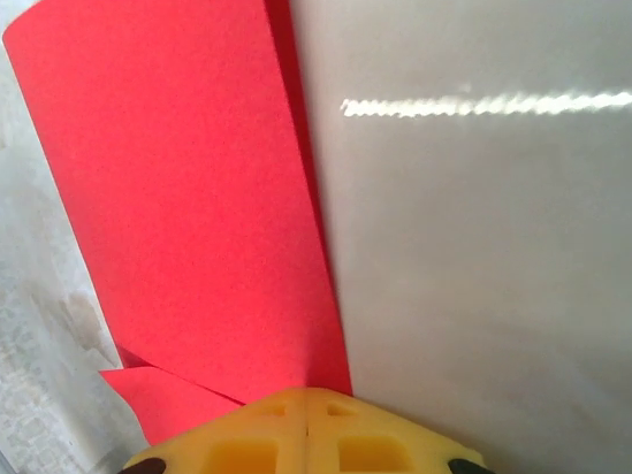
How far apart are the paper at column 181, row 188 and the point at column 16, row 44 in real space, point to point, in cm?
I'd say 7.5 centimeters.
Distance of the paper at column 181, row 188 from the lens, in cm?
Maybe 9.4 centimeters.
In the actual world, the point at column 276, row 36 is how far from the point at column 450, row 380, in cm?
Best guess: 5.8 centimeters.
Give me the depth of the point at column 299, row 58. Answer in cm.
Roughly 6.8 centimeters.
